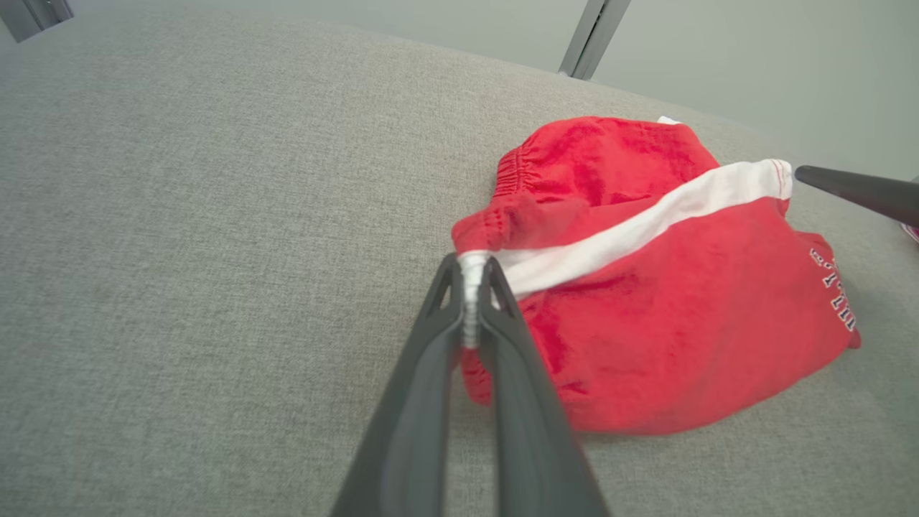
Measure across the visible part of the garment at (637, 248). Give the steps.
True span ≈ 18.4 cm
Edges: (574, 119), (721, 418)
Apparent span = sqrt((721 - 574)^2 + (418 - 119)^2) = 333 px
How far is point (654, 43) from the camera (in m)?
0.673
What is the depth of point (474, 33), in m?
0.670
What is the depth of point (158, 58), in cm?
24.9
